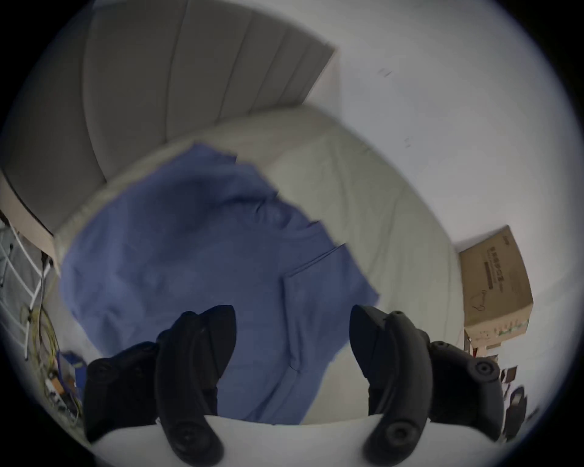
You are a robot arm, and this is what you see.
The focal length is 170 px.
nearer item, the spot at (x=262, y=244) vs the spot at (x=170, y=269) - The spot at (x=170, y=269).
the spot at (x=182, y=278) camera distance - 19.6cm.
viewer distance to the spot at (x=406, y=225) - 55.0cm.
